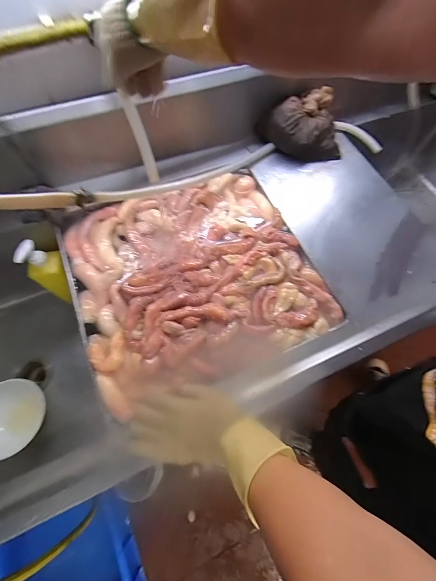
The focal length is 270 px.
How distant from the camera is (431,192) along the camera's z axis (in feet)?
3.771

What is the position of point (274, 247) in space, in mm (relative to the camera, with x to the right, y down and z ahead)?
(130, -100, 630)

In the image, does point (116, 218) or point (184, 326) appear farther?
point (116, 218)

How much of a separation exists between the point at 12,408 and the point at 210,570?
947mm

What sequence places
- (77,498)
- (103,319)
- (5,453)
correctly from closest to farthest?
(77,498)
(103,319)
(5,453)

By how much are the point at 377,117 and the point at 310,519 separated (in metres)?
1.032

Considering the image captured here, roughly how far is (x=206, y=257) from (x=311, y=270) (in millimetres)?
237

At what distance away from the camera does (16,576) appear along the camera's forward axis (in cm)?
51.0

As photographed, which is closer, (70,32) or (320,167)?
(70,32)

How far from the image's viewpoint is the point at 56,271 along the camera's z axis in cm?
66.4

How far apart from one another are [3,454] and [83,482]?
354 millimetres

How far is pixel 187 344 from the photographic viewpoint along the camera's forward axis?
1.747 feet

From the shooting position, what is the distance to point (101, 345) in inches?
20.87

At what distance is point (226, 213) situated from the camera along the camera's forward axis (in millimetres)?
672

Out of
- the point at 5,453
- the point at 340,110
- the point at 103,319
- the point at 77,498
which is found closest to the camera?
the point at 77,498

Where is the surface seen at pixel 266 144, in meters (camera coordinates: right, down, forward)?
(0.136, -0.411, 0.763)

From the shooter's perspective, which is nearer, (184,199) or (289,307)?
(289,307)

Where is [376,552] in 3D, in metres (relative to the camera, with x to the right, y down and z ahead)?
(0.115, 0.190, 0.197)

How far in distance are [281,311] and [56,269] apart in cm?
54.4

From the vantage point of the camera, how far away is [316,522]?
22.6 cm

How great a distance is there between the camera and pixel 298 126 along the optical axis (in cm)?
70.1

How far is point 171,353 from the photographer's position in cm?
52.0

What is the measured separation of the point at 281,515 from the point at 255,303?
1.202 feet
